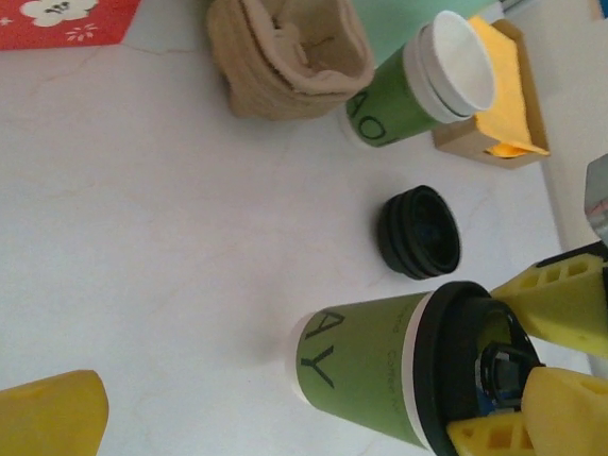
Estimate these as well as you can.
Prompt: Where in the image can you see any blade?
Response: Not in view.

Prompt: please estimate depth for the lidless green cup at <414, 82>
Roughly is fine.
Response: About 34 cm.

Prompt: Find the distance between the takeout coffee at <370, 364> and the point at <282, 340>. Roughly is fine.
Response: About 13 cm.

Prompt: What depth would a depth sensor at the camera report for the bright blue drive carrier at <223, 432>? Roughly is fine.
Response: Not in view.

